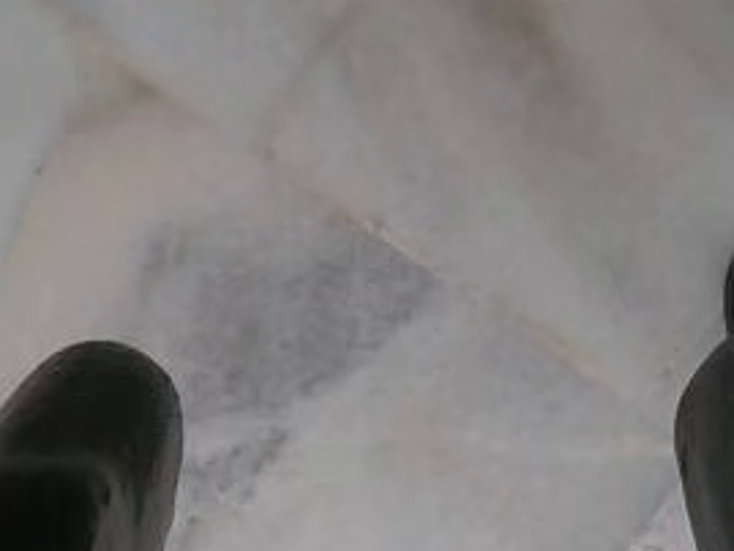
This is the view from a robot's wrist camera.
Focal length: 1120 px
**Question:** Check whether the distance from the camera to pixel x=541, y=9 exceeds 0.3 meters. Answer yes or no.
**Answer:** Yes.

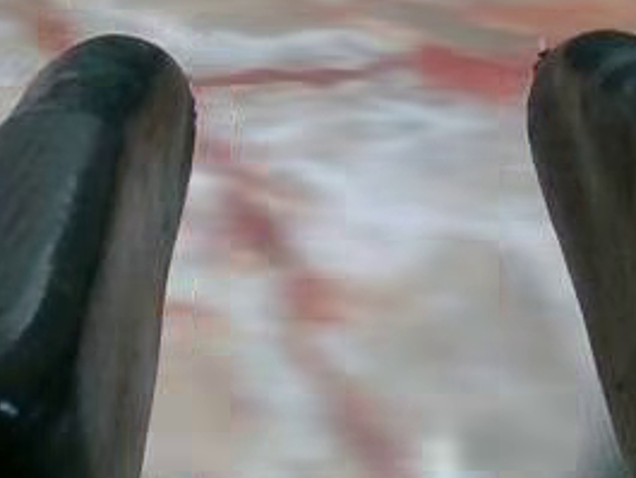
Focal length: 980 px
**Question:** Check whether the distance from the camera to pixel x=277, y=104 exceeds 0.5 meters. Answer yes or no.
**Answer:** No.

